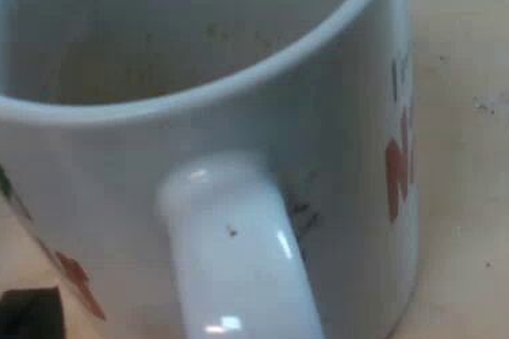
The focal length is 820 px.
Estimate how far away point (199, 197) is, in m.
0.114
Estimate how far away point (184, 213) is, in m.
0.115
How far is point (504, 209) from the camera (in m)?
0.203
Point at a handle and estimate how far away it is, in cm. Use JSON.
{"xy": [252, 322], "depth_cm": 10.2}
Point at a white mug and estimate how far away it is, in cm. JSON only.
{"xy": [156, 21], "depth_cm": 18.4}
